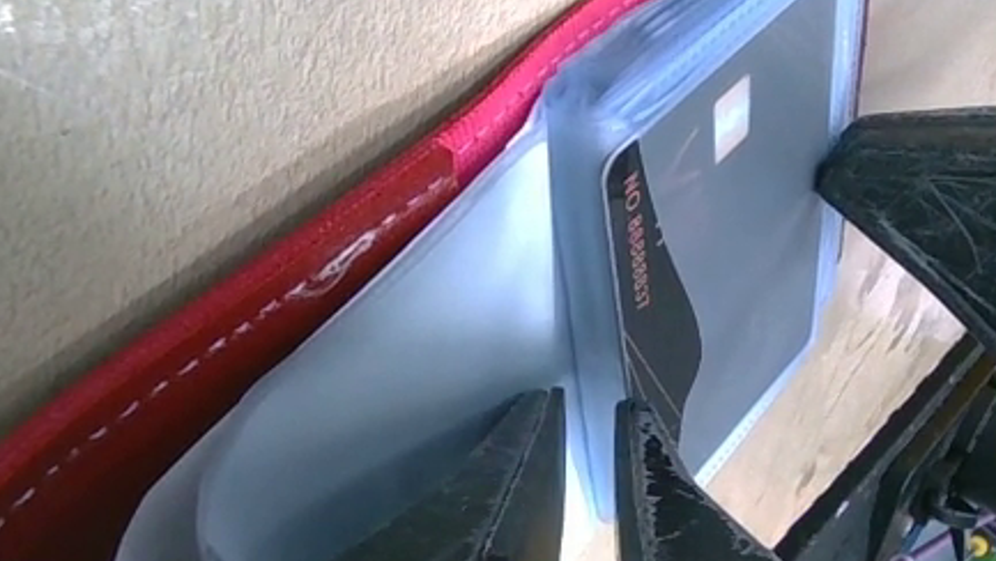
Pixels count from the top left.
To get my fingers lined up with the red cover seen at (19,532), which way and how far do I move sideways (cm)? No need to be exact.
Answer:
About 5 centimeters to the left.
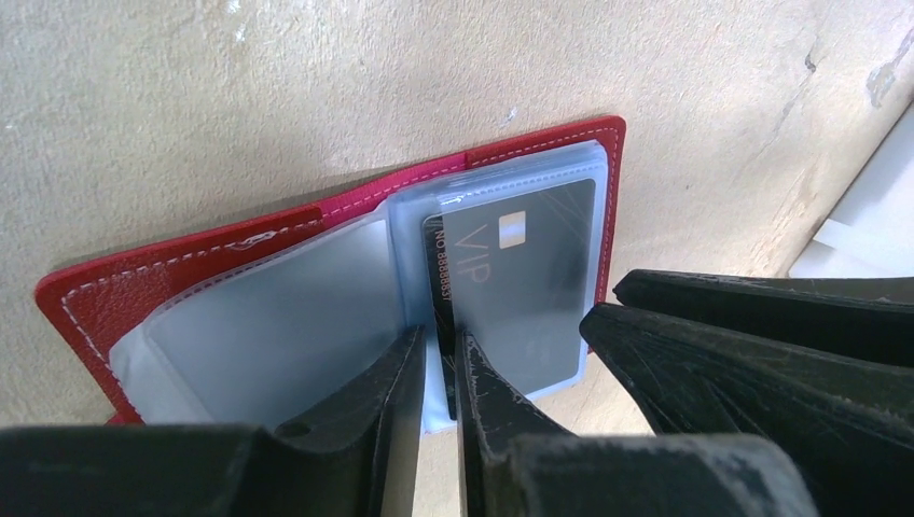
To get my fingers lined up with the card holder seen at (119,291), which way and how far do I move sideways (cm)? No need to be exact.
Answer:
About 7 centimeters to the left.
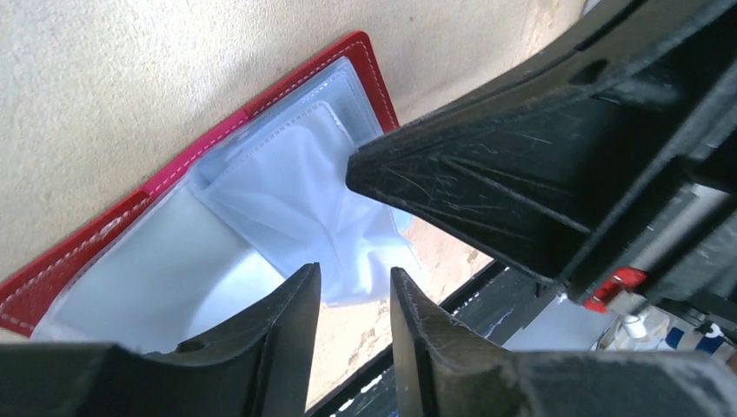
To get my fingers lined up with the red cover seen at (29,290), which way and how far do I move sideways (cm)? No need to be exact.
Answer:
About 10 centimeters to the left.
